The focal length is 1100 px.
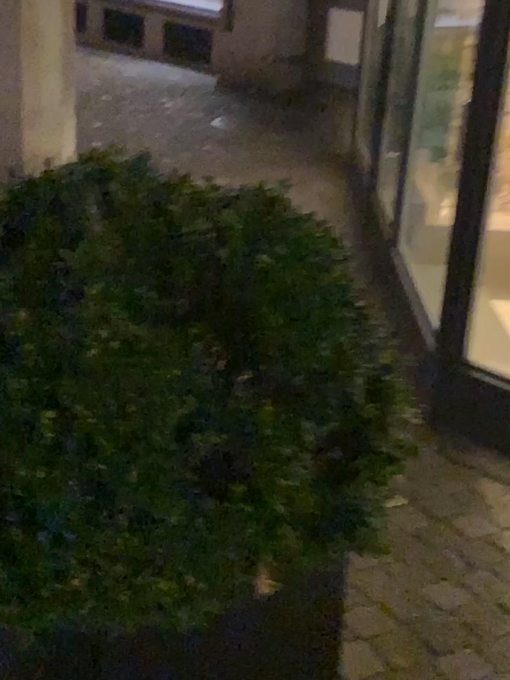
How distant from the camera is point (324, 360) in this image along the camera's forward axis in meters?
1.46

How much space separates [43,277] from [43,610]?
418 millimetres

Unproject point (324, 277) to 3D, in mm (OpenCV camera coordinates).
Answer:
(96, -85, 1509)

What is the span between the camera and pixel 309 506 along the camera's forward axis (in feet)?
4.56

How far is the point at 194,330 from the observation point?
1394mm

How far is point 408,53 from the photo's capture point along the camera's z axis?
4.04 m

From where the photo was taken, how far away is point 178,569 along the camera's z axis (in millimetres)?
1312

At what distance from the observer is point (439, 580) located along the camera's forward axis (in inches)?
96.1

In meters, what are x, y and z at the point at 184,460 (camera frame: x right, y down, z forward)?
(-0.09, 0.15, 1.39)

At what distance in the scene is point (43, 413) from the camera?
126 centimetres

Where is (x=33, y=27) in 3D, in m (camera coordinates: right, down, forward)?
(-0.89, -1.25, 4.49)

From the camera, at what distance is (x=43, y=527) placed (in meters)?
1.29

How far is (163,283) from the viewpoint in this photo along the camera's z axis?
1.45 metres
